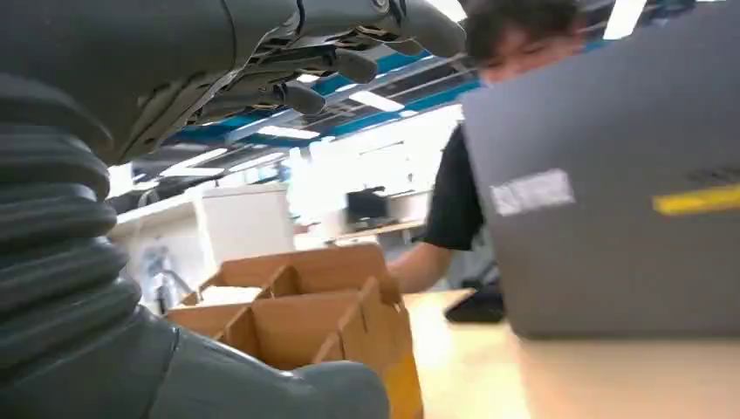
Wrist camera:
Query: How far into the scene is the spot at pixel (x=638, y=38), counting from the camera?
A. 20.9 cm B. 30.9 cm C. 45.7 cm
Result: B
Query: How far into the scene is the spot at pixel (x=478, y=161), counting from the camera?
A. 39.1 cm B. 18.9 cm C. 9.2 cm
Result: A
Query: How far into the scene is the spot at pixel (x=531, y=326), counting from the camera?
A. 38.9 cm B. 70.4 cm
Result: A
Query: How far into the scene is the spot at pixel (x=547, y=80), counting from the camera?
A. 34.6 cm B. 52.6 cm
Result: A
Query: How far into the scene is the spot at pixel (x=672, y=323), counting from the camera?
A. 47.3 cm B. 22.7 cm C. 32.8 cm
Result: C
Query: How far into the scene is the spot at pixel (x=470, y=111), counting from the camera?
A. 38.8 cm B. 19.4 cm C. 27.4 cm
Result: A
